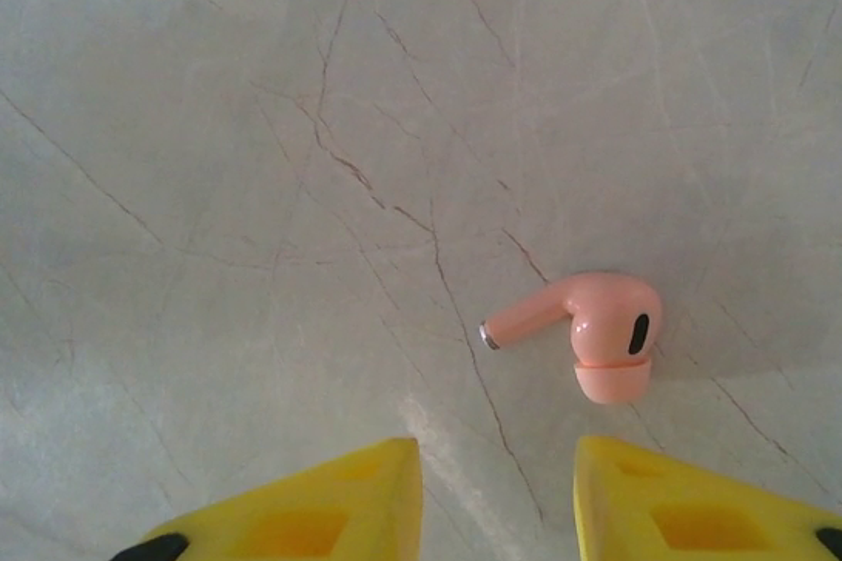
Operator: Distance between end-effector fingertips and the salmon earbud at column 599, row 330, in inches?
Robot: around 1.1 inches
